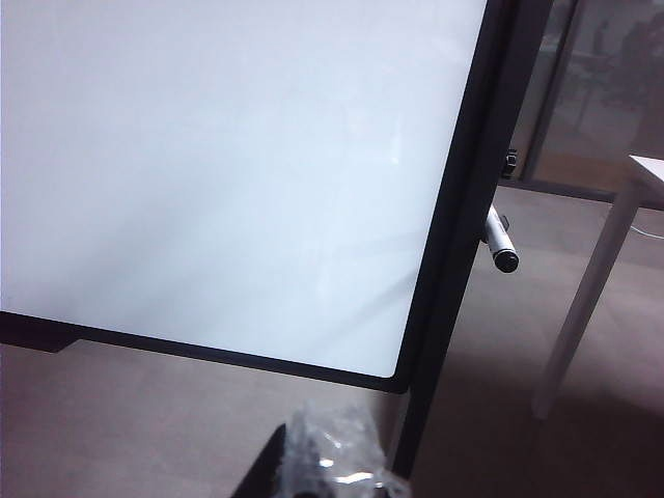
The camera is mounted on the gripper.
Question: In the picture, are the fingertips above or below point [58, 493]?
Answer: Above.

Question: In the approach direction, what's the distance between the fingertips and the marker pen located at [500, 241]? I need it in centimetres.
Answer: 22.8 centimetres.

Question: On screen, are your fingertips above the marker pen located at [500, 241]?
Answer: No.

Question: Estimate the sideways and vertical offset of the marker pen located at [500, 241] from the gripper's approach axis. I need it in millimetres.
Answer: 119 millimetres right, 89 millimetres down.

